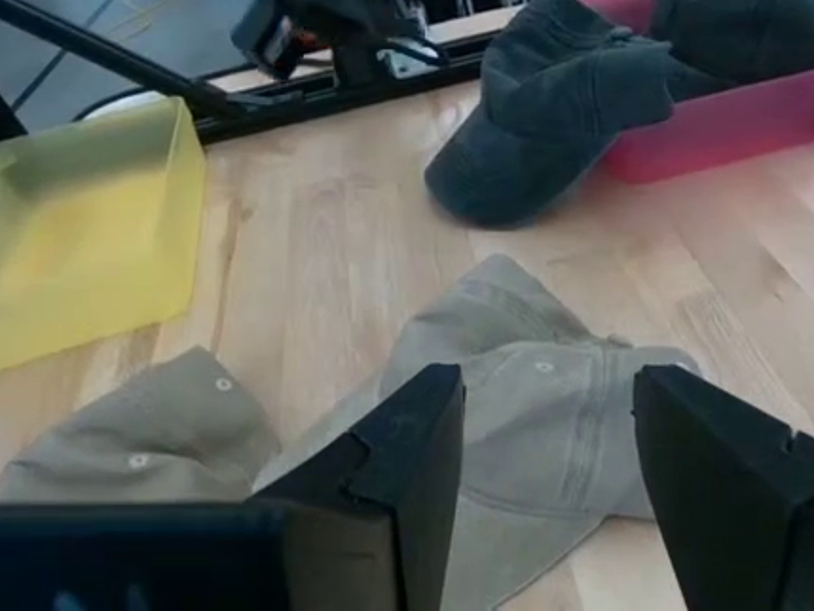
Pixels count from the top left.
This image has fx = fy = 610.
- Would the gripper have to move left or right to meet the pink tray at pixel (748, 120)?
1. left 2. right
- 2. right
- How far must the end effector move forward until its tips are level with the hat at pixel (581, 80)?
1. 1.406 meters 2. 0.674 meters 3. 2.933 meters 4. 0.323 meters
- 4. 0.323 meters
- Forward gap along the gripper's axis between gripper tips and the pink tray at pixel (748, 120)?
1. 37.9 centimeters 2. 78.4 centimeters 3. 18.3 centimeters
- 1. 37.9 centimeters
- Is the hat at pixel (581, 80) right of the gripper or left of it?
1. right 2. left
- 1. right
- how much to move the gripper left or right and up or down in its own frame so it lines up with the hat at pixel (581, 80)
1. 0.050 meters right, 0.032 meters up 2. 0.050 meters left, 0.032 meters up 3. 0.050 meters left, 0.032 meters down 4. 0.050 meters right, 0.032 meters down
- 1. 0.050 meters right, 0.032 meters up
